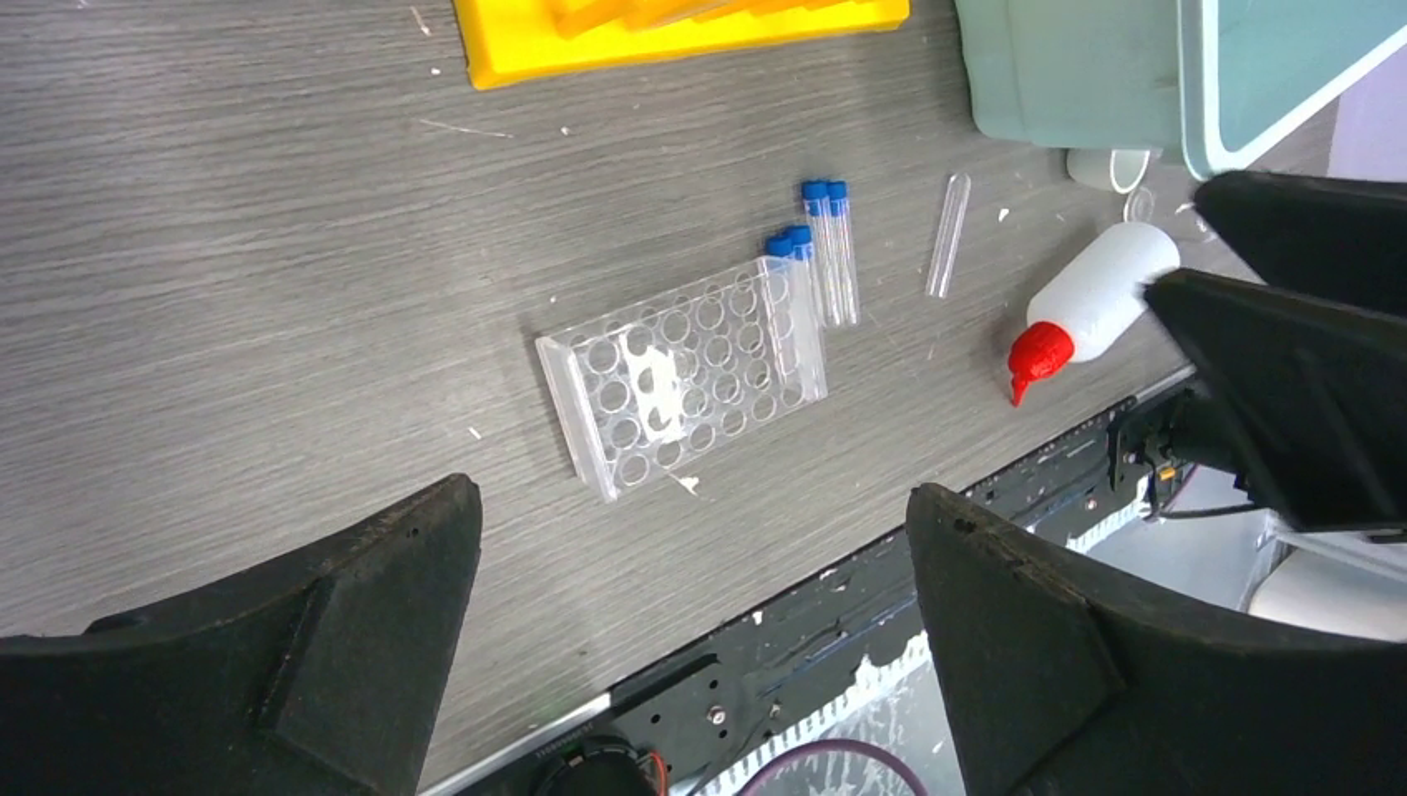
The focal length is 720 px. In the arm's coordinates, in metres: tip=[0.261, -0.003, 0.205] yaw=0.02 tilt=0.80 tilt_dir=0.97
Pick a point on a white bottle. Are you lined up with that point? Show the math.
White bottle: at (1082, 310)
Where the gripper would land if lowered straight down: (466, 351)
Error right in the image ≈ 0.390 m
Error up in the image ≈ -0.003 m
Image right, in the arm's axes = (cos(yaw), sin(yaw)) = (cos(0.02), sin(0.02)) = (1.000, 0.020)
Image up, in the arm's axes = (-sin(yaw), cos(yaw)) = (-0.020, 1.000)
Move = error right × image right + error up × image up = 0.390 × (1.000, 0.020) + (-0.003) × (-0.020, 1.000) = (0.390, 0.005) m
Goal = tip + move = (0.261, -0.003) + (0.390, 0.005) = (0.651, 0.002) m
Length of the move = √(0.390² + 0.005²) = 0.390 m
Lined up (within 0.02 m)? 0.390 ≥ 0.02, so no
